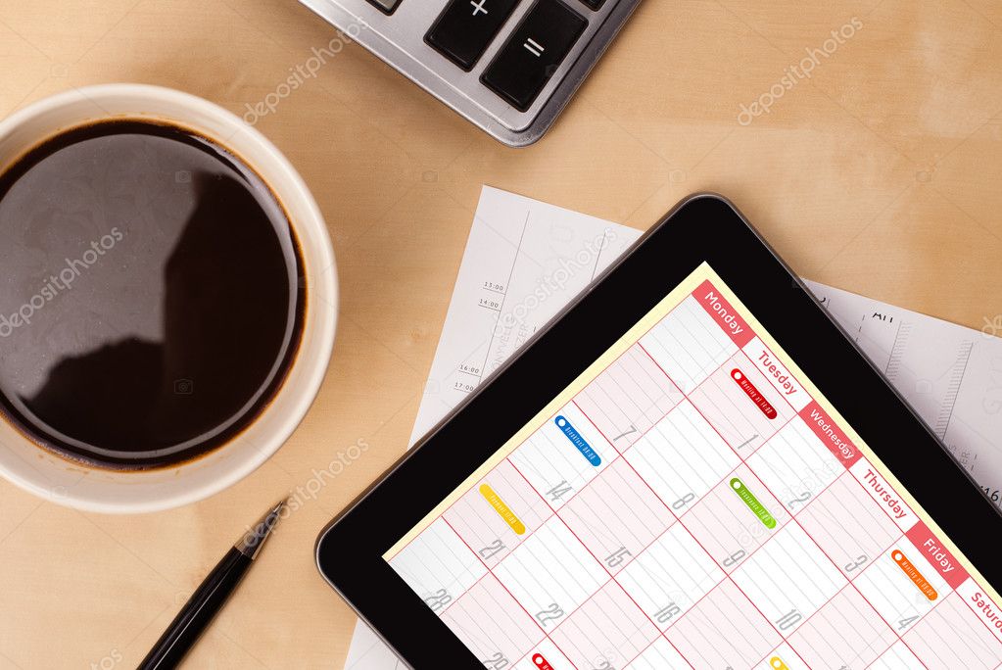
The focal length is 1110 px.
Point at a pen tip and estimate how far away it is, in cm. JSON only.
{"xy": [261, 531], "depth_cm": 21.1}
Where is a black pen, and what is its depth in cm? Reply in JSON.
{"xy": [210, 595], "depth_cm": 20.9}
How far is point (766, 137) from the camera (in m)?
0.216
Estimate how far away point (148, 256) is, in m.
0.191
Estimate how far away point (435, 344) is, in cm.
21.5
